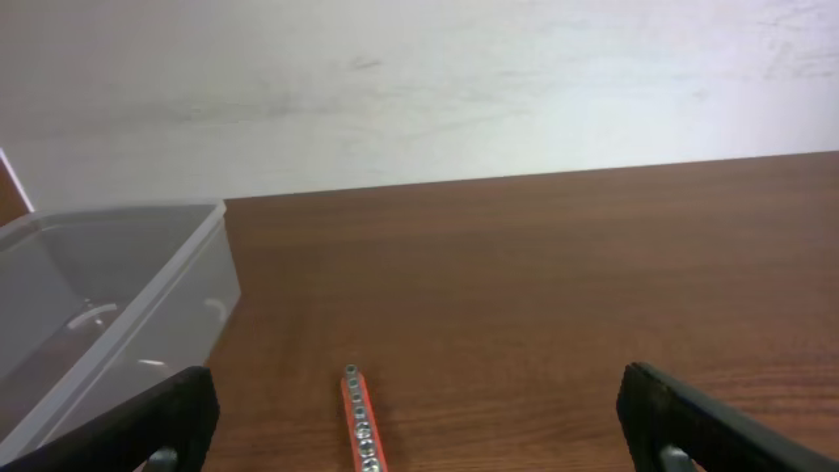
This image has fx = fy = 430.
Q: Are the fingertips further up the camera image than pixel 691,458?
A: yes
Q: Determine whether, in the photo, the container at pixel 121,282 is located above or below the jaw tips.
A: above
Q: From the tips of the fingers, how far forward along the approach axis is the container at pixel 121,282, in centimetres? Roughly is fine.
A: 28cm
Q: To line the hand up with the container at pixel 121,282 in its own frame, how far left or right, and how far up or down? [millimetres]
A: 293mm to the left / 149mm down
